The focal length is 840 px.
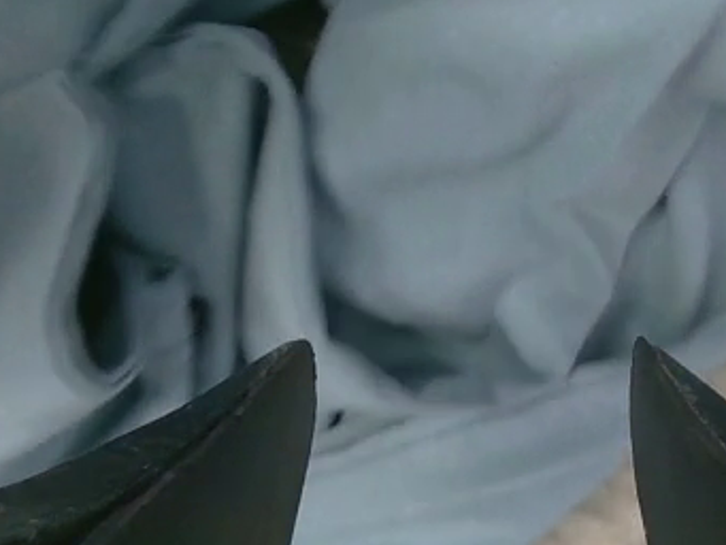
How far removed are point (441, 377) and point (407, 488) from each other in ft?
0.10

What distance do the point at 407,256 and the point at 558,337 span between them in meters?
0.04

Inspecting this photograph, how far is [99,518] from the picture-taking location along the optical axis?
0.258ft

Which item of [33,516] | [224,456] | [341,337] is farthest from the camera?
[341,337]

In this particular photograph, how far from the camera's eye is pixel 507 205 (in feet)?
0.62

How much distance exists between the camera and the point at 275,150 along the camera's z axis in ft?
0.65

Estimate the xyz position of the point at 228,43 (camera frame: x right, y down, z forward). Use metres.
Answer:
(-0.031, -0.053, 0.202)

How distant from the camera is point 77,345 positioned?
0.20 metres

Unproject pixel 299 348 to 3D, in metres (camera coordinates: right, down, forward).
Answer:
(-0.010, 0.013, 0.145)

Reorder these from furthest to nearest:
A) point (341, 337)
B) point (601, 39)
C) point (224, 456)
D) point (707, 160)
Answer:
point (341, 337), point (707, 160), point (601, 39), point (224, 456)

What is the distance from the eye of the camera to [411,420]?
0.21m

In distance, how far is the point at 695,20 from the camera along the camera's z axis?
0.520ft

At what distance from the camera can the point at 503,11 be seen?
0.556 feet

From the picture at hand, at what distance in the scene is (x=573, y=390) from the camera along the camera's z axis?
0.677ft

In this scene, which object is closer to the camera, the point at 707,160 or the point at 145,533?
the point at 145,533

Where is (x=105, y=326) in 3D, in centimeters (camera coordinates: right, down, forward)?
(-6.2, 1.3, 21.8)

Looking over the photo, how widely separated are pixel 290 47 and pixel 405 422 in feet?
0.33

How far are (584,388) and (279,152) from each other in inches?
3.70

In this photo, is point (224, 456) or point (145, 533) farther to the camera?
point (224, 456)

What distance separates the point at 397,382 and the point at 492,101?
0.246 ft

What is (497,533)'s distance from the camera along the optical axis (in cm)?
21.9

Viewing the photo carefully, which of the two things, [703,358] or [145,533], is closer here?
[145,533]

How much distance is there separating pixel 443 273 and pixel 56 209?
87 millimetres
